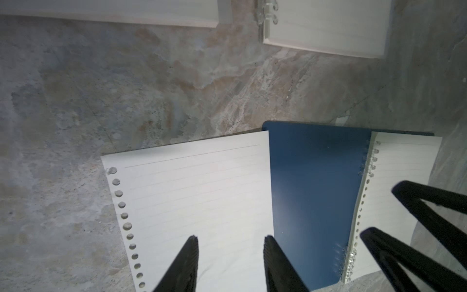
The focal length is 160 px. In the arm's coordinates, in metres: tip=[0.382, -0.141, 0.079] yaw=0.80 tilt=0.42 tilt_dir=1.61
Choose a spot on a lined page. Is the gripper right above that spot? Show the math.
Lined page: at (195, 187)
Spot straight below the gripper: (210, 191)
Gap right in the image ≈ -0.014 m
Gap up in the image ≈ 0.004 m
Image right, in the arm's axes = (cos(yaw), sin(yaw)) = (cos(0.80), sin(0.80)) = (0.697, 0.717)
Image up, in the arm's axes = (-sin(yaw), cos(yaw)) = (-0.717, 0.697)
Move = gap right × image right + gap up × image up = -0.014 × (0.697, 0.717) + 0.004 × (-0.717, 0.697) = (-0.013, -0.007) m
New position = tip + move = (0.382, -0.141) + (-0.013, -0.007) = (0.369, -0.148) m
Distance to move = √((-0.013)² + (-0.007)²) = 0.015 m
Lined up (within 0.02 m)? 0.015 < 0.02, so yes
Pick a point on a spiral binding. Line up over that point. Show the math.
Spiral binding: at (368, 166)
Spot straight below the gripper: (210, 191)
Gap right in the image ≈ 0.215 m
Gap up in the image ≈ 0.004 m
Image right, in the arm's axes = (cos(yaw), sin(yaw)) = (cos(0.80), sin(0.80)) = (0.697, 0.717)
Image up, in the arm's axes = (-sin(yaw), cos(yaw)) = (-0.717, 0.697)
Move = gap right × image right + gap up × image up = 0.215 × (0.697, 0.717) + 0.004 × (-0.717, 0.697) = (0.147, 0.157) m
New position = tip + move = (0.382, -0.141) + (0.147, 0.157) = (0.529, 0.016) m
Distance to move = √(0.147² + 0.157²) = 0.215 m
Lined up before moving (within 0.02 m)? 0.215 ≥ 0.02, so no
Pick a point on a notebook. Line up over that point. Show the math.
Notebook: at (333, 26)
Spot straight below the gripper: (210, 191)
Gap right in the image ≈ 0.125 m
Gap up in the image ≈ 0.148 m
Image right, in the arm's axes = (cos(yaw), sin(yaw)) = (cos(0.80), sin(0.80)) = (0.697, 0.717)
Image up, in the arm's axes = (-sin(yaw), cos(yaw)) = (-0.717, 0.697)
Move = gap right × image right + gap up × image up = 0.125 × (0.697, 0.717) + 0.148 × (-0.717, 0.697) = (-0.019, 0.193) m
New position = tip + move = (0.382, -0.141) + (-0.019, 0.193) = (0.363, 0.052) m
Distance to move = √((-0.019)² + 0.193²) = 0.194 m
Lined up before moving (within 0.02 m)? 0.194 ≥ 0.02, so no
